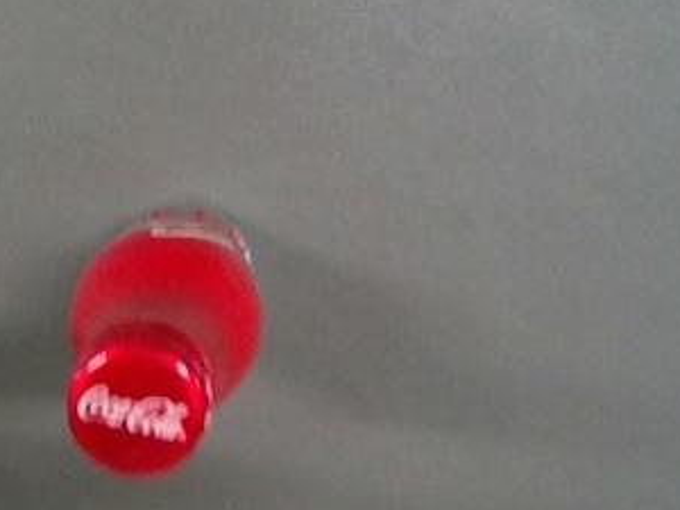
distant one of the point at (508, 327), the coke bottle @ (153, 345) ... The point at (508, 327).
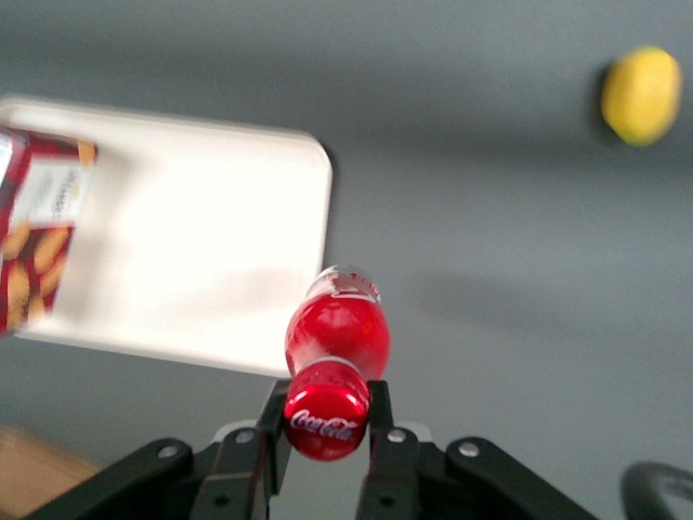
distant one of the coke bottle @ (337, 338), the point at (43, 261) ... The point at (43, 261).
